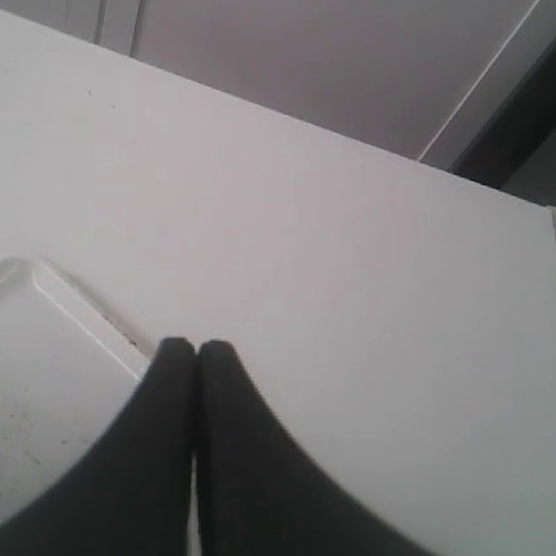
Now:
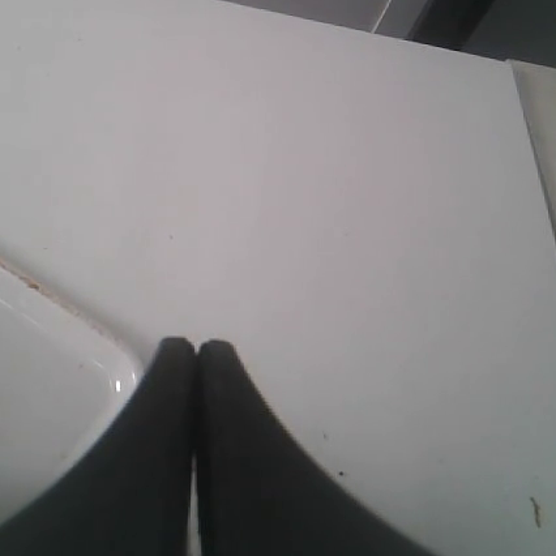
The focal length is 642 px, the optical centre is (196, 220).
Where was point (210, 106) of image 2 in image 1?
[288, 212]
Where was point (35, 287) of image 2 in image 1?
[134, 344]
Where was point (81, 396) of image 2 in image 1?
hidden
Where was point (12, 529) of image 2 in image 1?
on the gripper
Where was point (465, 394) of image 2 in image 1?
[487, 498]
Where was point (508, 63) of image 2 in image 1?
[548, 209]
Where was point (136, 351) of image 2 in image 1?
hidden
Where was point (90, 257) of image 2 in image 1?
[179, 326]
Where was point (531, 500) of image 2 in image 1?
out of view
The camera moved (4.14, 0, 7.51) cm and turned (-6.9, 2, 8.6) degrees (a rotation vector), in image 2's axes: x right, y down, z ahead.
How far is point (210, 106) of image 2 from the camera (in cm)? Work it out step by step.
In image 1: (288, 212)
Lens distortion: small
Without the rotation = (288, 212) rotated by (6.9, -2, -8.6) degrees = (258, 123)
Parallax in x = 258 - 210 = 48 px
Pixels from centre = 258 - 196 = 62 px
Depth = (focal length · move right - pixels from centre · move ahead) / parallax = (642 · 4.14 - 62 · 7.51) / 48 = (2657.88 - 465.62) / 48 = 2192.26 / 48 = 45.7 cm
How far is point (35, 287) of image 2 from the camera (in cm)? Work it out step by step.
In image 1: (134, 344)
Lens distortion: small
Without the rotation = (134, 344) rotated by (6.9, -2, -8.6) degrees = (126, 275)
Parallax in x = 126 - 35 = 91 px
Pixels from centre = 126 - 196 = -70 px
Depth = (focal length · move right - pixels from centre · move ahead) / parallax = (642 · 4.14 - (-70) · 7.51) / 91 = (2657.88 - (-525.7)) / 91 = 3183.58 / 91 = 35.0 cm
